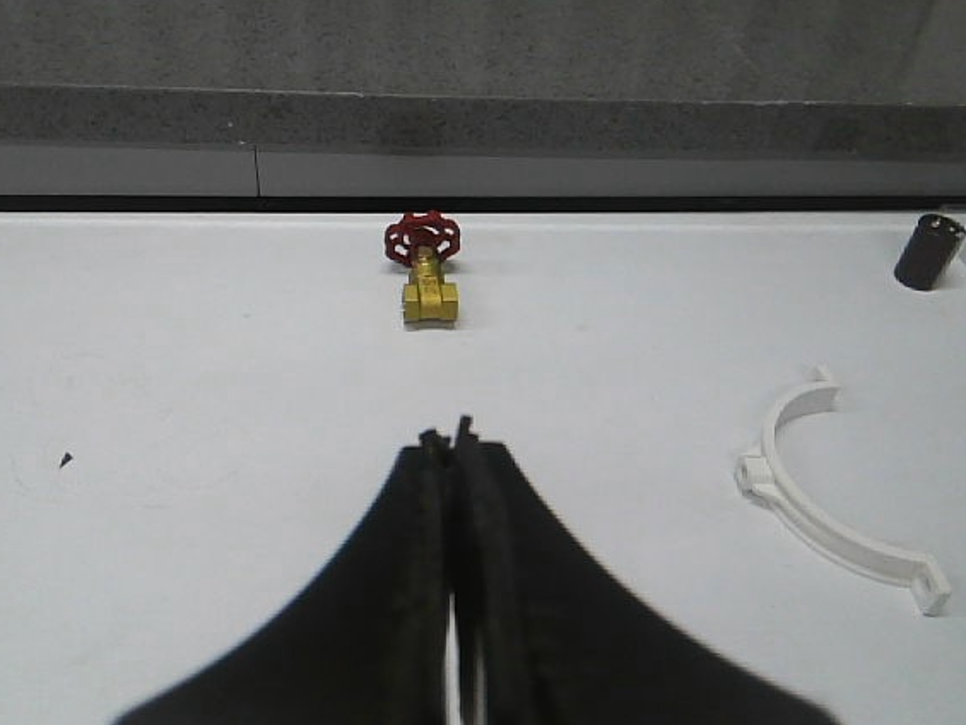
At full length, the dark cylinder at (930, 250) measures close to 0.053 metres.
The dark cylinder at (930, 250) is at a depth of 0.577 metres.
